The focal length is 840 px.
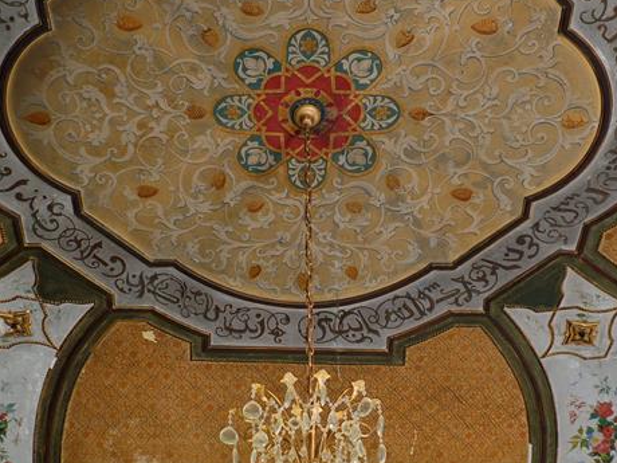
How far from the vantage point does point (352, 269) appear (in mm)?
5812

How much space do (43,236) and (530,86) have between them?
10.2 feet

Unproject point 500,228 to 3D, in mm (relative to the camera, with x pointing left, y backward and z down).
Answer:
(-1251, -5486, -10)

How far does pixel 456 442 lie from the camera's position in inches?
255

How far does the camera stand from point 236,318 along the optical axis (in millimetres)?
6035

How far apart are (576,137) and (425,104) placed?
2.95ft

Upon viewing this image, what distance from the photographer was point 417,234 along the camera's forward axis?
5598mm

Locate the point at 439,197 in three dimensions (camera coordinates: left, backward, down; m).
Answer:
(-0.83, -5.40, -0.21)

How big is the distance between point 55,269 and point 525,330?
3288mm

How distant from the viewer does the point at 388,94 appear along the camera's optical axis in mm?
4950

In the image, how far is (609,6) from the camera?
4.40 meters

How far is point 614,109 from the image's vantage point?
4.80 m

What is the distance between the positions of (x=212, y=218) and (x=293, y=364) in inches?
56.0

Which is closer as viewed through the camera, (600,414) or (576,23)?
(576,23)

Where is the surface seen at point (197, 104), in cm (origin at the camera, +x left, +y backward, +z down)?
(64, -496, -73)

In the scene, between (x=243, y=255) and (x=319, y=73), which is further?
(x=243, y=255)

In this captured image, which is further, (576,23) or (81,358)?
(81,358)

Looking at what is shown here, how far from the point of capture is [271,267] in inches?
228

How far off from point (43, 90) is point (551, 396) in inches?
163

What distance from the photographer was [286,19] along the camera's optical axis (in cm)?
464

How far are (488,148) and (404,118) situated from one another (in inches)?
21.7
